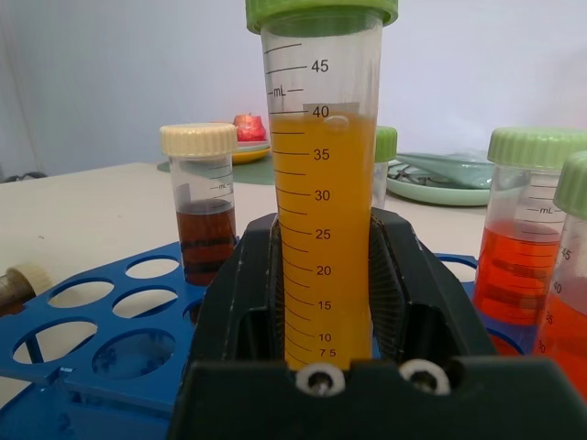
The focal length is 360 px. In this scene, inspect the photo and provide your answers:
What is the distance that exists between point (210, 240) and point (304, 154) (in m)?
0.102

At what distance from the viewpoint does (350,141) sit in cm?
8.0

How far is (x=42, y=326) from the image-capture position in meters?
0.145

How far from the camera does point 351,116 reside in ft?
0.258

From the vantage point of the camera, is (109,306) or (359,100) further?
(109,306)

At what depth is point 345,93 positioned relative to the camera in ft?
0.252

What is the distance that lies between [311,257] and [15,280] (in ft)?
0.699

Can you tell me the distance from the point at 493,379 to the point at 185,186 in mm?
139

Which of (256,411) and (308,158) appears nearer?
(256,411)

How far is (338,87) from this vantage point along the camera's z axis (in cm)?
7.6

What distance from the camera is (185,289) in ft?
0.567

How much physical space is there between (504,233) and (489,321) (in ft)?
0.123

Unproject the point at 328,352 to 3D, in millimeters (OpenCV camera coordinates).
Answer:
(10, 36, 100)

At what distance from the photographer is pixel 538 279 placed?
0.140m

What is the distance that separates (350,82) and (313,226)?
0.033 m

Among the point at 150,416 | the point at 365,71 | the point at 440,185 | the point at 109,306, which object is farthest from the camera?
the point at 440,185

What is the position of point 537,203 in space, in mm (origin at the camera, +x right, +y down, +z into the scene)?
(89, -6, 132)

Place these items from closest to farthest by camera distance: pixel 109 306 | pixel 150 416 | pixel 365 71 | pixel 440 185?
pixel 365 71 → pixel 150 416 → pixel 109 306 → pixel 440 185

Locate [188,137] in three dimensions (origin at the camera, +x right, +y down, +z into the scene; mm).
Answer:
(-43, -35, 153)

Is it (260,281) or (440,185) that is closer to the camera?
(260,281)

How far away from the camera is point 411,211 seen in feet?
1.468

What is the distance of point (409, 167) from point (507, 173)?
38.2 cm

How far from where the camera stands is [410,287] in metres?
0.065
